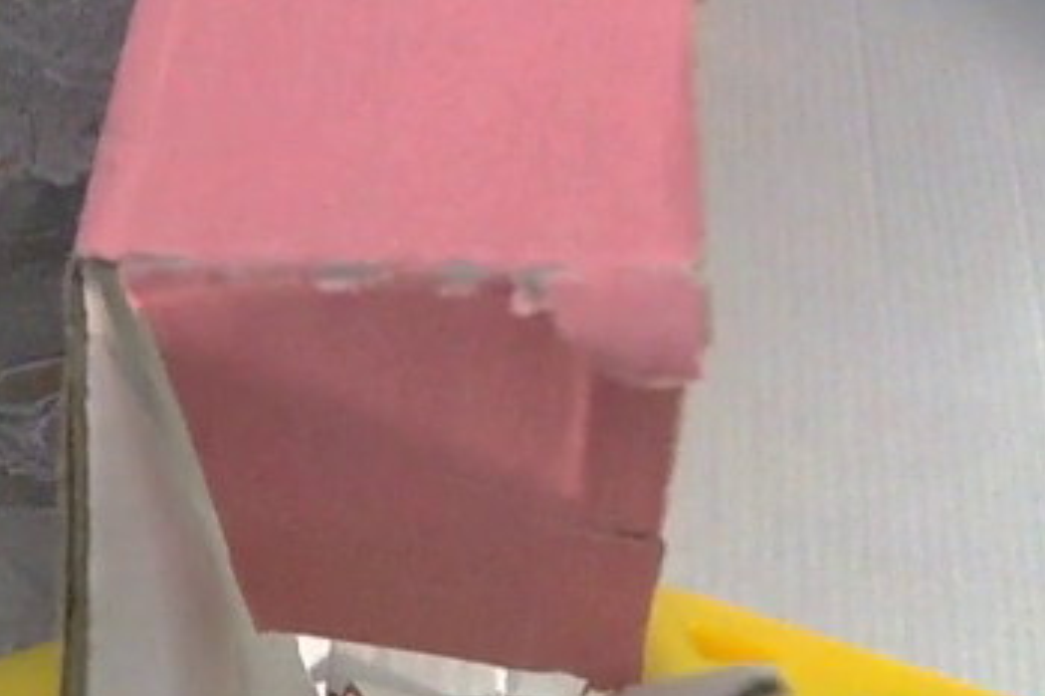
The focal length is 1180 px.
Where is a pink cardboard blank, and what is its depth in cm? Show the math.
Pixel: (398, 183)
Edges: (117, 89), (694, 89)
Size in the image = 694 - 117 = 577 px
Physical size ≈ 2.6 cm
Distance = focal length * physical size / size in the image = 1180 * 2.6 / 577 = 5.3 cm
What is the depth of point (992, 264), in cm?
23.9
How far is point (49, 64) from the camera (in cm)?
19.3
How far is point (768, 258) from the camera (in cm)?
22.2
